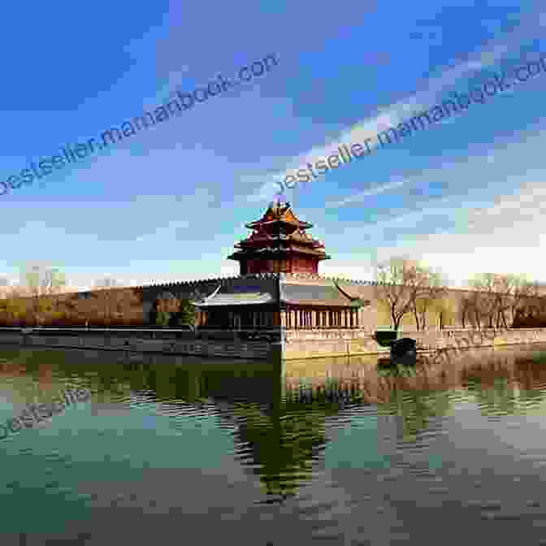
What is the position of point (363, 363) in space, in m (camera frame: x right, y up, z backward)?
(5.66, -5.66, -33.81)

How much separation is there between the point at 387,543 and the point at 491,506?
90.4 inches

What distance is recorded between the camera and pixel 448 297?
187 ft

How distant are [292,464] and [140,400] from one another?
9815 mm

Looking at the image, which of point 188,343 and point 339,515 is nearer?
point 339,515

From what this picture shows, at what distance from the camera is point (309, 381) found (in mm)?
24531

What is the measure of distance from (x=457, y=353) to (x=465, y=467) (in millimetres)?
33222

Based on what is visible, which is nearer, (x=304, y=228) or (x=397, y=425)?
(x=397, y=425)

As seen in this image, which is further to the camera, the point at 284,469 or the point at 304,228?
the point at 304,228

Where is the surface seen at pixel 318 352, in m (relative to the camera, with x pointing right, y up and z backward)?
(3.05, -5.36, -36.62)

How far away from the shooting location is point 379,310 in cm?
5038

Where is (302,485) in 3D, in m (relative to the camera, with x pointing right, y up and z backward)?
(0.53, -3.81, -9.70)

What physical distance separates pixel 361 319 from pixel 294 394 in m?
28.4

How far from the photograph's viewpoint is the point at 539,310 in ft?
207

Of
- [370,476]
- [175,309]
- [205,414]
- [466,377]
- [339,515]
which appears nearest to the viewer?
[339,515]

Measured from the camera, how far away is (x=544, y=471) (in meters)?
10.4

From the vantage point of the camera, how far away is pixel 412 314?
53.3 meters

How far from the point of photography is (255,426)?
48.1ft

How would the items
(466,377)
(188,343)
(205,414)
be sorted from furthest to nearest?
1. (188,343)
2. (466,377)
3. (205,414)

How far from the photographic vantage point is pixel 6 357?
39.5 meters

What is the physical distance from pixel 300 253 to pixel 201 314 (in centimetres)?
1140

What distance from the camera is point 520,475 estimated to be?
10195 mm

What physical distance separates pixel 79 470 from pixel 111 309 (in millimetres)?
43369
